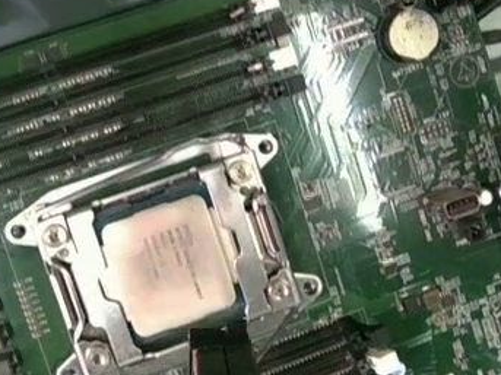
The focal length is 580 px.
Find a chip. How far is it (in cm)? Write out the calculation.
Pixel: (168, 275)
Opposite edges: (104, 287), (223, 248)
Size in pixels = √((223 - 104)² + (287 - 248)²) = 125 px
Real size ≈ 4.4 cm
Depth = focal length · real size / size in pixels = 580 · 4.4 / 125 = 20.4 cm
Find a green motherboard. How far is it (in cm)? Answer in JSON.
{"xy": [386, 139], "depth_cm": 22.1}
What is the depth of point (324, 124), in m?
0.219
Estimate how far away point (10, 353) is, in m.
0.205
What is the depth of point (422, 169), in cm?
22.3
